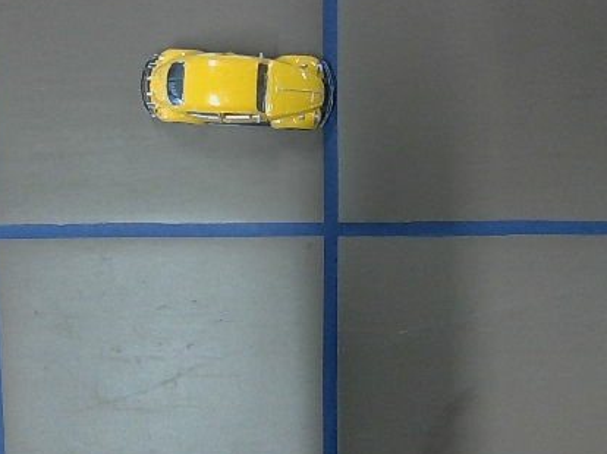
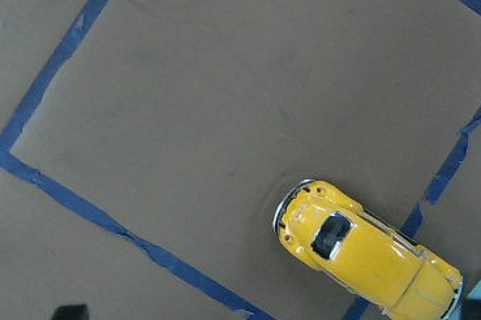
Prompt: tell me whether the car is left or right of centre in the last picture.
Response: right

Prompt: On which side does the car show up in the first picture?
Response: left

